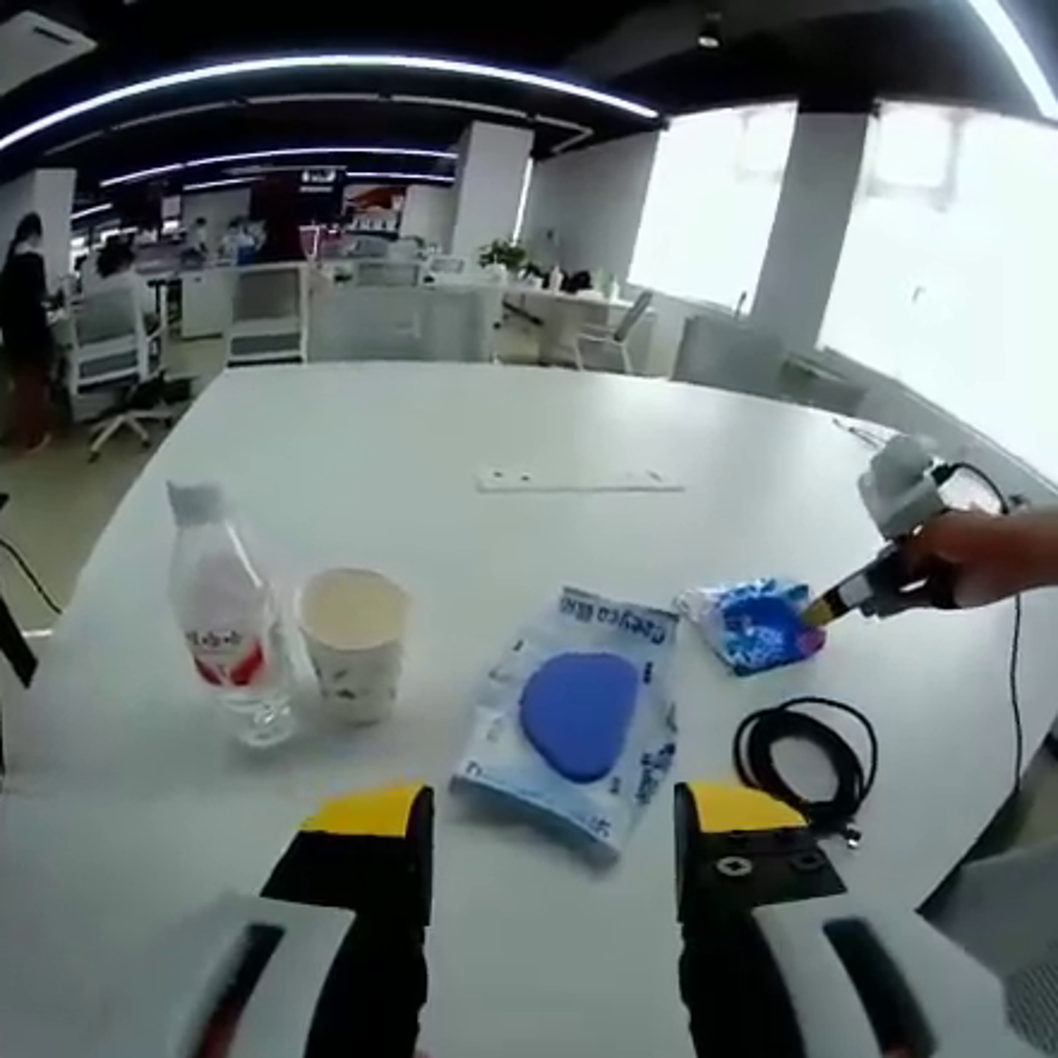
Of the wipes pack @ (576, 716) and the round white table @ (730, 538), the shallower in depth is the wipes pack.
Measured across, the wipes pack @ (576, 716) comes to 13.7 cm.
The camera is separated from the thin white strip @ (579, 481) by 65.5 cm.
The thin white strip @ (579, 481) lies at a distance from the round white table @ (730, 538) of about 20.8 cm.
